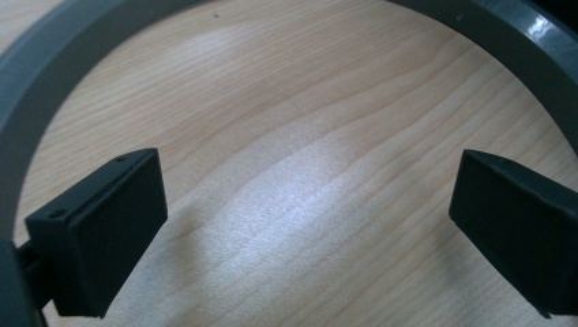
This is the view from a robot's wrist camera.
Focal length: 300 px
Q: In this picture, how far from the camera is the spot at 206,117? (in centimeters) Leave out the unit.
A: 12.9
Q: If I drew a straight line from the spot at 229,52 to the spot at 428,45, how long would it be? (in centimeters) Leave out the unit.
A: 10.4
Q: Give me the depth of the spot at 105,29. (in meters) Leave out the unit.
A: 0.137
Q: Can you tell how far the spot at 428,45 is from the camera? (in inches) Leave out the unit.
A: 6.1
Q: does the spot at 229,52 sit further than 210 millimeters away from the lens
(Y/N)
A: N
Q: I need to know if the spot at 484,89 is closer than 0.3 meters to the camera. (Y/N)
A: Y
